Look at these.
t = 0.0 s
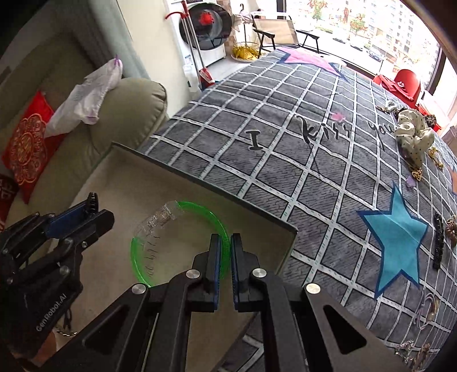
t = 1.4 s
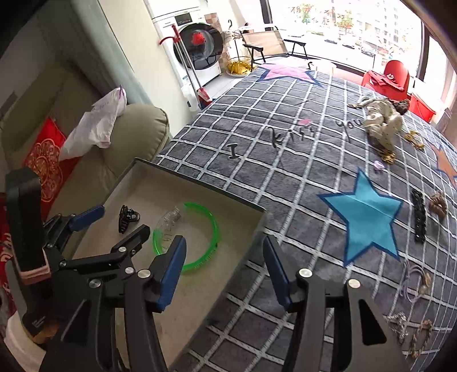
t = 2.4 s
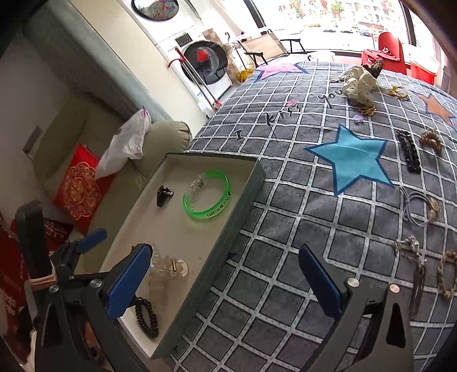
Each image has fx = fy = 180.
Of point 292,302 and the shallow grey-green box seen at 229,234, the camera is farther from the shallow grey-green box seen at 229,234.
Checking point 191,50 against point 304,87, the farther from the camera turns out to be point 191,50.
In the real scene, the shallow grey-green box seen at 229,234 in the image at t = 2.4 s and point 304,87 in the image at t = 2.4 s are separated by 36.5 cm, point to point.
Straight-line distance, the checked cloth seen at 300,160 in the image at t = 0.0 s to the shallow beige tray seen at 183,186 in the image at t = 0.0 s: 11.6 cm.
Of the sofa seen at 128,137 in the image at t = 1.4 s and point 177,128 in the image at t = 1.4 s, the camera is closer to the sofa seen at 128,137 in the image at t = 1.4 s.
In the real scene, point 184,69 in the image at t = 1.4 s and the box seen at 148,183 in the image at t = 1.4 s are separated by 149.9 cm, point to point.
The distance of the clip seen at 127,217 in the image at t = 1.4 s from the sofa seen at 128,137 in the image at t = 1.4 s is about 33.7 cm.
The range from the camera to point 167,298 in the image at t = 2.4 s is 20.1 cm.
